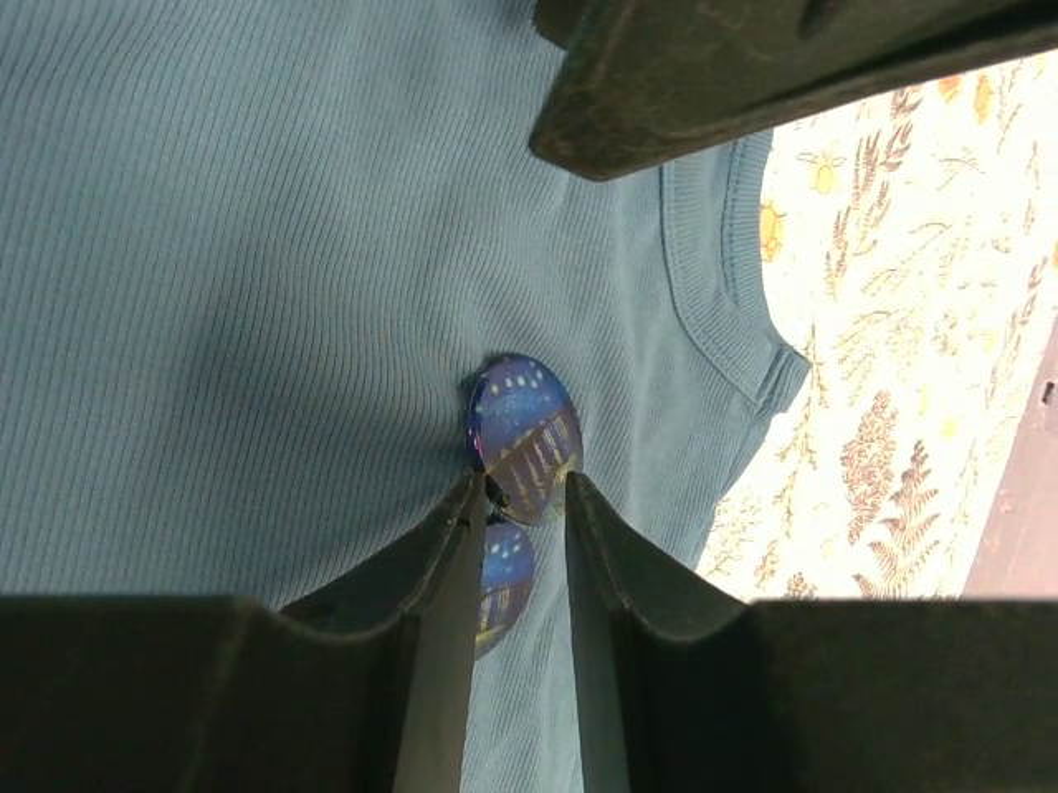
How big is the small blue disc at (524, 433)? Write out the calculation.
Physical size ≈ 4.3 cm
Edges: (524, 356), (524, 524)
Apparent size = 524 - 356 = 168 px
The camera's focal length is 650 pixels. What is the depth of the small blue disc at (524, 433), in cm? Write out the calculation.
Distance = focal length × physical size / apparent size = 650 × 4.3 / 168 = 16.6 cm
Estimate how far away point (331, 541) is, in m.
0.151
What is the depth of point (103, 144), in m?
0.110
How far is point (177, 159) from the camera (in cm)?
11.7
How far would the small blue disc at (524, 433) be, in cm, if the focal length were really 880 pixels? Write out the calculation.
Distance = focal length × physical size / apparent size = 880 × 4.3 / 168 = 22.5 cm
